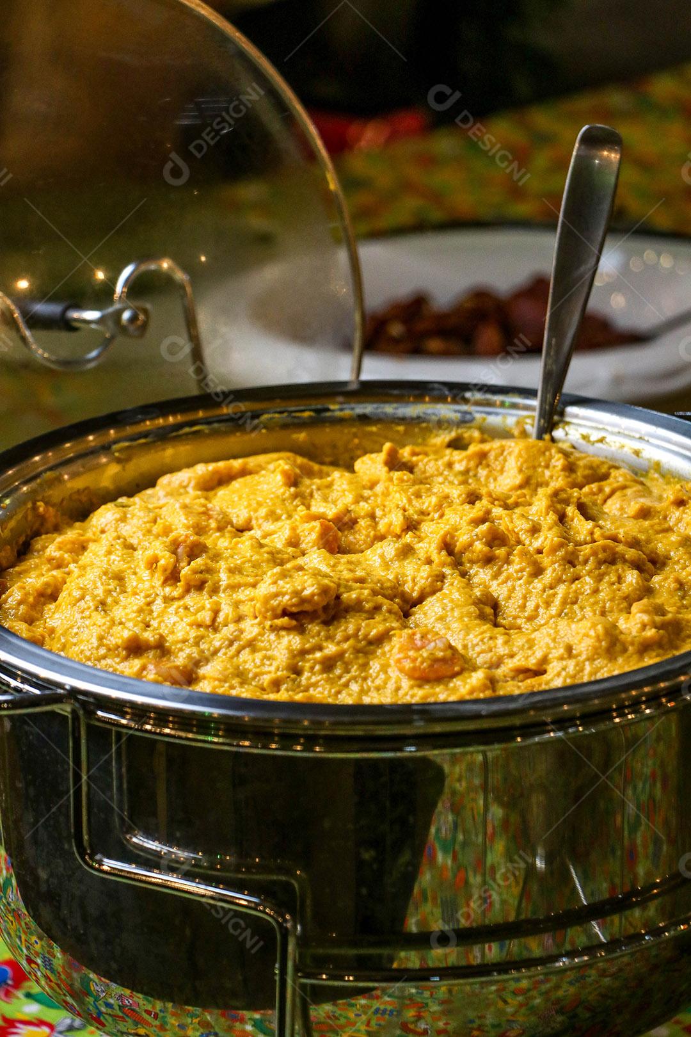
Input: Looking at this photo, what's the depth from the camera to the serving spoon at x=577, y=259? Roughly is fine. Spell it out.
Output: eight hundred nine millimetres
